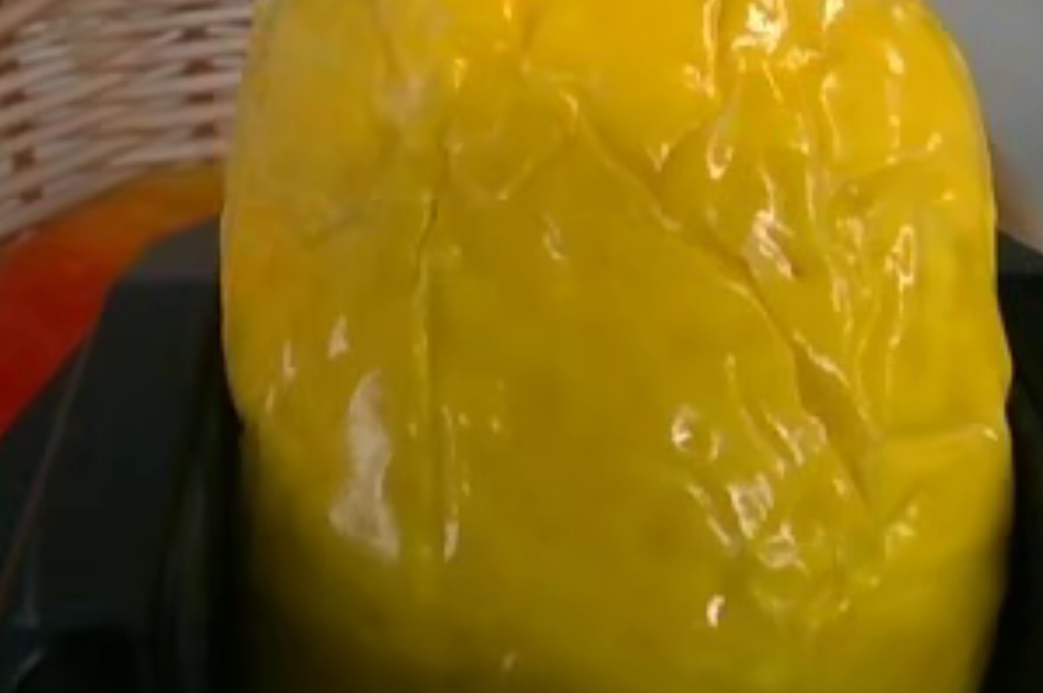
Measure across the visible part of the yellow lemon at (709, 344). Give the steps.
True size ≈ 3.9 cm
Opposite edges: (232, 390), (998, 317)
Size in pixels = √((998 - 232)² + (390 - 317)²) = 769 px
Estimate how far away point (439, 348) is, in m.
0.06
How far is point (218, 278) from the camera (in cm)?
7.7
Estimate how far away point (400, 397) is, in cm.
6.3
